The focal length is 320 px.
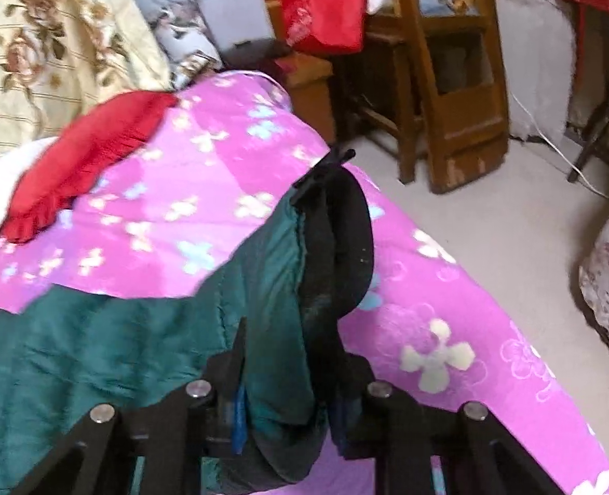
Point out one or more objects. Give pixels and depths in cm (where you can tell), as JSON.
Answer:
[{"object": "bedspread", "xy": [444, 359], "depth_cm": 17.7}, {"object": "dark cuff", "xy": [349, 245]}, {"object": "wooden chair", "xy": [447, 46], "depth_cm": 73.2}]

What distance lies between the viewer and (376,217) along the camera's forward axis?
0.267 metres

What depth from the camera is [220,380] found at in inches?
3.16

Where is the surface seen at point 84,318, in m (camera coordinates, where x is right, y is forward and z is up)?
(-0.156, 0.183, -0.051)

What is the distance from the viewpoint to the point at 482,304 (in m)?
0.193

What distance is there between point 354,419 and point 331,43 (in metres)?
0.824

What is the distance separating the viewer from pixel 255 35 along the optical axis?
898mm

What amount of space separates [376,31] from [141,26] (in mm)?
601

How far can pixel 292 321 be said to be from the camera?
0.086 metres

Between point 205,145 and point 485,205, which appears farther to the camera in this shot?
point 485,205

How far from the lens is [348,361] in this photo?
0.290 feet

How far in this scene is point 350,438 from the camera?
0.214ft

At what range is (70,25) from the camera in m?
0.508

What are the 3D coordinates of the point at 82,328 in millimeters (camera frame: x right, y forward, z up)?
(-153, 177, -57)

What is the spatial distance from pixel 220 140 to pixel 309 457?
0.398m

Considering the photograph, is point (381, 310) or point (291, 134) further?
point (291, 134)

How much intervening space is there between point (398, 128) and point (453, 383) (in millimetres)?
840

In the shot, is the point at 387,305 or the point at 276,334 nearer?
the point at 276,334
